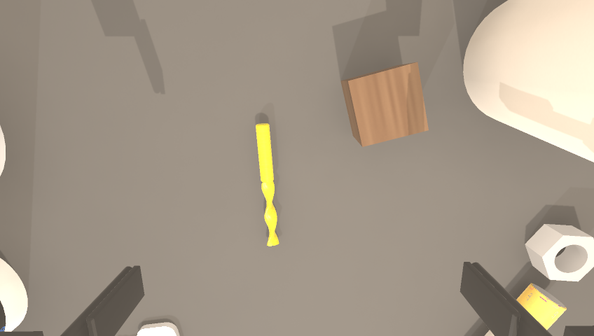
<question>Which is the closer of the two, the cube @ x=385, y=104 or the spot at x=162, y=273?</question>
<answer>the cube @ x=385, y=104</answer>
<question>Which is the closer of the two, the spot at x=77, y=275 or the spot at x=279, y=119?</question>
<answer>the spot at x=279, y=119</answer>
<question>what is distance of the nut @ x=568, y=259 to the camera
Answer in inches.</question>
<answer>6.8 inches</answer>
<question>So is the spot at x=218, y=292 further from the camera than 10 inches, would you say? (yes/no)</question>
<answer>no</answer>
